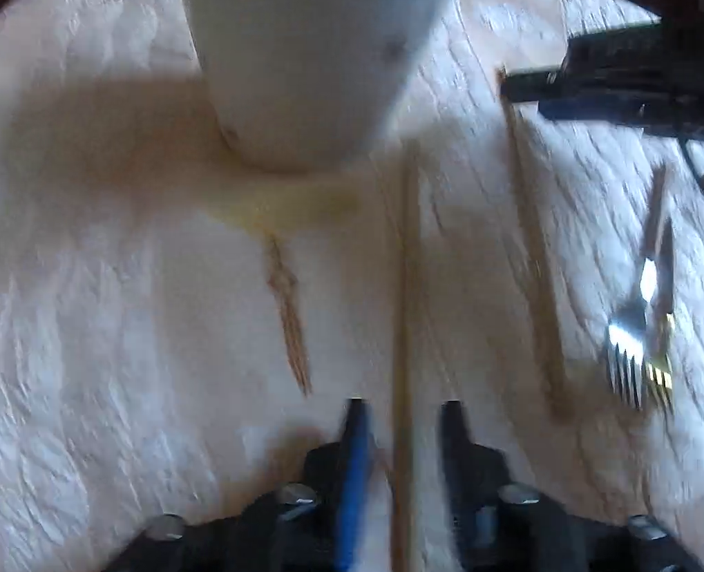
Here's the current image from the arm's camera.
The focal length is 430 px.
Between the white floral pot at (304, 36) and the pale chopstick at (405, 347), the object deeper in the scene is the pale chopstick.
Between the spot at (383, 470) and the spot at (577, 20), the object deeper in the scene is the spot at (577, 20).
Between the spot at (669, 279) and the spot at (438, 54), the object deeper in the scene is the spot at (438, 54).
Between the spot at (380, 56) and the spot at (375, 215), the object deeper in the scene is the spot at (375, 215).
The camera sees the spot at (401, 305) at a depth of 167 mm.
